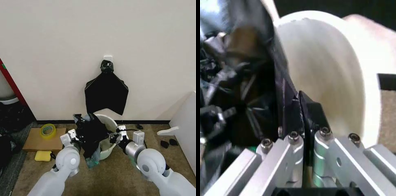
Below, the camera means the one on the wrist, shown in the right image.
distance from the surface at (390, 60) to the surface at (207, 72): 90.3 cm
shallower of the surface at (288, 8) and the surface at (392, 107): the surface at (288, 8)
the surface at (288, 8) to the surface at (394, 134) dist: 38.8 cm
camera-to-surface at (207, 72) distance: 76.6 cm
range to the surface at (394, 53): 37.3 cm
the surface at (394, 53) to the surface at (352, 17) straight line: 14.0 cm
